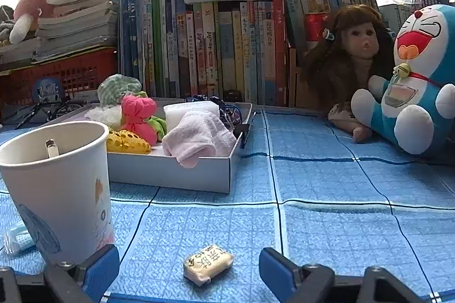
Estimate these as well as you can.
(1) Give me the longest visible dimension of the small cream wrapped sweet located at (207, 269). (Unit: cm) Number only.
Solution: 3.0
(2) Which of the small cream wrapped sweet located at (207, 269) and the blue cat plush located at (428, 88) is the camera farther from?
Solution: blue cat plush
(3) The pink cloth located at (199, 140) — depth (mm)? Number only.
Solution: 267
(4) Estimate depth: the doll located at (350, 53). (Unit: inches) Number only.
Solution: 16.0
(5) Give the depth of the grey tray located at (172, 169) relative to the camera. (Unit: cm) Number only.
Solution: 26.8
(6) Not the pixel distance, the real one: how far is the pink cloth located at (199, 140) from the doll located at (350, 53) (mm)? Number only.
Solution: 348
